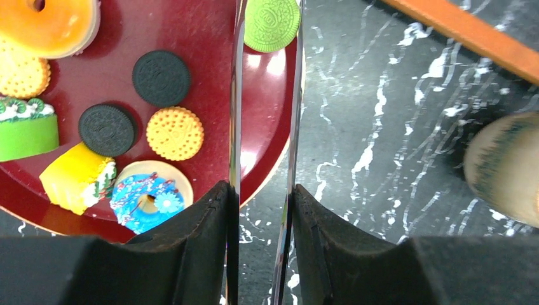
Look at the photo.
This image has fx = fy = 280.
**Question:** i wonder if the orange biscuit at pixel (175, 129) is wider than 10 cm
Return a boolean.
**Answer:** false

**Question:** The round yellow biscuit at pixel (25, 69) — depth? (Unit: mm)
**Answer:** Looks like 209 mm.

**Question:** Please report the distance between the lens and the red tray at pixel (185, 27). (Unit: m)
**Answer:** I'd estimate 0.22 m.

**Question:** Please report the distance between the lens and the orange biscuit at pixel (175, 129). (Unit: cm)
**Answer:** 24 cm or so.

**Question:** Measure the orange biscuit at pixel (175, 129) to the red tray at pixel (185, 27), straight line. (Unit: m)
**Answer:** It's about 0.08 m.

